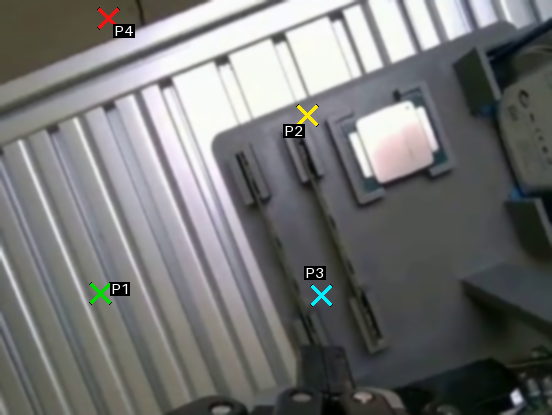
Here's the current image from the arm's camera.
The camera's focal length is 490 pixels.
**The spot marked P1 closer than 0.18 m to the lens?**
No.

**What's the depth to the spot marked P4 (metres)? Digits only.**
1.193

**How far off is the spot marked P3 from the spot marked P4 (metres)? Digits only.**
1.107

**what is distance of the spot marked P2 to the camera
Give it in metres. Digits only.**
0.314

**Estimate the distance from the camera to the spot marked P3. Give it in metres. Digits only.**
0.313

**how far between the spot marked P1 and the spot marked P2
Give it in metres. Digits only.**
0.178

